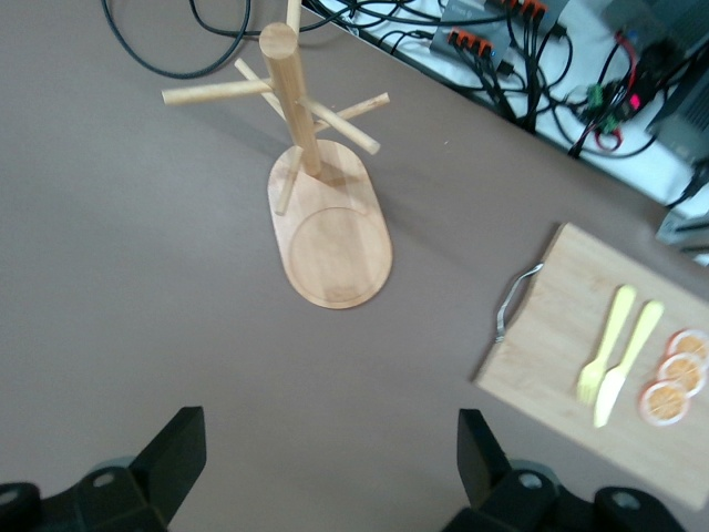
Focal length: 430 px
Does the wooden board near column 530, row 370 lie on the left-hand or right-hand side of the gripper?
Right, no doubt.
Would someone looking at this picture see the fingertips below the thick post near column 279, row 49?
Yes.
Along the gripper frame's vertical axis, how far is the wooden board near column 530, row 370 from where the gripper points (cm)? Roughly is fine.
Move the gripper 10 cm down.
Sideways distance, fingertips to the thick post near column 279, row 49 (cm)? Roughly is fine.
Around 4 cm to the left.
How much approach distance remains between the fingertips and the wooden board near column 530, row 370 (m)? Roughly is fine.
0.37 m ahead.
